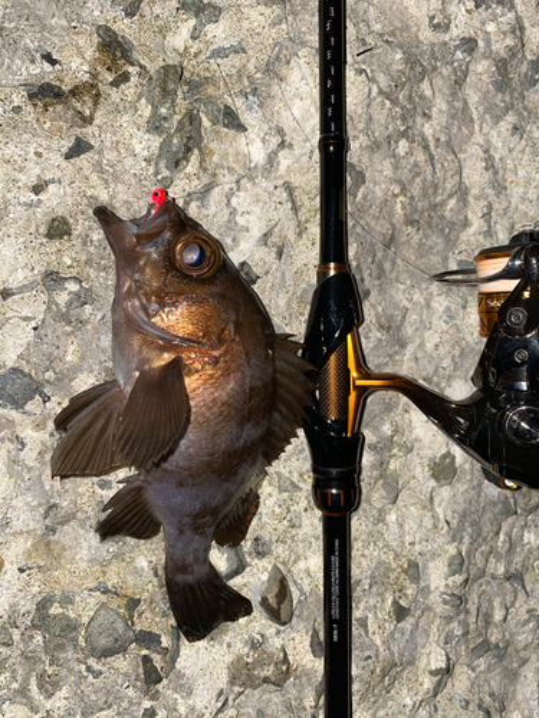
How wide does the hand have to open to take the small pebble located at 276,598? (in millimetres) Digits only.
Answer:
14
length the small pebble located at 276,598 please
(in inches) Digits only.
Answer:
1.1
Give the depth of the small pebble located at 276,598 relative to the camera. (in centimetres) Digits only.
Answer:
44.1
